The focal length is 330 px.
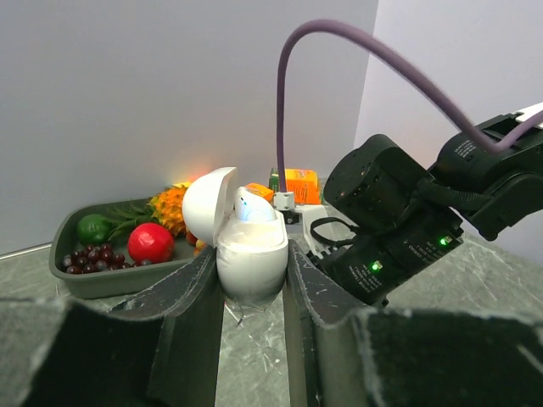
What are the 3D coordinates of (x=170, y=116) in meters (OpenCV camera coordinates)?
(-0.220, -0.195, 0.727)

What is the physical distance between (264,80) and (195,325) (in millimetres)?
807

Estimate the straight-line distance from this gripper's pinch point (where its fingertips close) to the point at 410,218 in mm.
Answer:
172

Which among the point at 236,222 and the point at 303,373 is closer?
the point at 303,373

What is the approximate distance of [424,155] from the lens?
87.9cm

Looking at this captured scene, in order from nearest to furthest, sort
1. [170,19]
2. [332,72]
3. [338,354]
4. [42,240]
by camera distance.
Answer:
1. [338,354]
2. [170,19]
3. [42,240]
4. [332,72]

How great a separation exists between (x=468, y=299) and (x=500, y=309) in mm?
49

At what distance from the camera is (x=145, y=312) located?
6.8cm

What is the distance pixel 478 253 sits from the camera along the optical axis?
0.71 m

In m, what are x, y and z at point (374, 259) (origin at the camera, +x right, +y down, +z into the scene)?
(0.092, 0.047, 0.293)

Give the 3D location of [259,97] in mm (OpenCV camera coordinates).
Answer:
(-28, -270, 826)

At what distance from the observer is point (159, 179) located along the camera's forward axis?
77.9cm

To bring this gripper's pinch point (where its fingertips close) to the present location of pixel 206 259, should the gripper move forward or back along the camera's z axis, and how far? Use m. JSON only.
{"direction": "back", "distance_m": 0.038}

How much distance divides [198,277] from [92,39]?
656 mm

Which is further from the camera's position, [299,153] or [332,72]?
[299,153]

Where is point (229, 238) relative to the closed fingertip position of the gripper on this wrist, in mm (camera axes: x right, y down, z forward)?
(-8, -7, -38)

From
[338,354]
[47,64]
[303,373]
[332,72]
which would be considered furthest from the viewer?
[332,72]

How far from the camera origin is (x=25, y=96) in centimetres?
56.8

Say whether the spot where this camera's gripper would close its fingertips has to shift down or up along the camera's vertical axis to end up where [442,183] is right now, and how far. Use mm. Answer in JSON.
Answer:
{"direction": "up", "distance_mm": 37}

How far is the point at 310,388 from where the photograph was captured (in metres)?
0.06

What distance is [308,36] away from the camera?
82.3 cm

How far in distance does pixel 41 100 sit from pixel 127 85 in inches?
5.91

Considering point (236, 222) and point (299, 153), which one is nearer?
point (236, 222)

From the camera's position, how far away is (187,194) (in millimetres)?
111

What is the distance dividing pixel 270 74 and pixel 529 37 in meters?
0.54

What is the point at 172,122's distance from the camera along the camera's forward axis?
0.74 metres

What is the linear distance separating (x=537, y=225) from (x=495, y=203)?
625 mm
